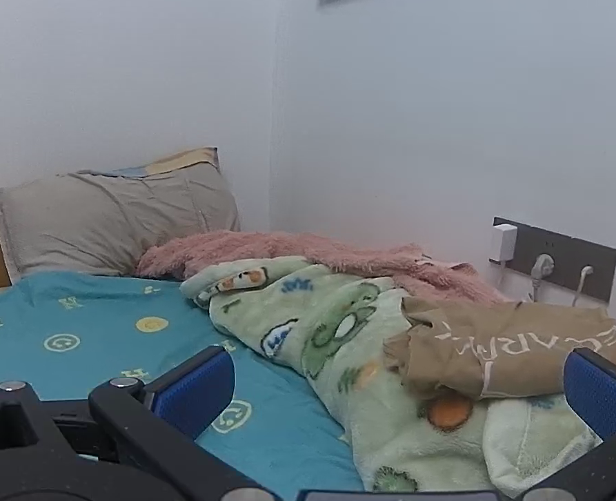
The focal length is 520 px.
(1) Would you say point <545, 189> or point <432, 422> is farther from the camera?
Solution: point <545, 189>
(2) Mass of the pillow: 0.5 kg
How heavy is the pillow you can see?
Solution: The pillow has a mass of 0.5 kg.
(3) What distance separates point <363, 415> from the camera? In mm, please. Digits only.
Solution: 578
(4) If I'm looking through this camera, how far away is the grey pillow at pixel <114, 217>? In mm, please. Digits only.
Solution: 1286
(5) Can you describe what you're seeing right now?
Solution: I see a bed in the corner of a pale-walled room, with a pillow, rumpled blankets and a brown item with white lettering on top, and my gripper's jaws in the foreground.
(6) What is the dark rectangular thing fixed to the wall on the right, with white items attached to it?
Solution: It is a wall socket panel with plugs in it.
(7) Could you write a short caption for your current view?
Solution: An unmade bed with colourful bedding, seen from a gripper.
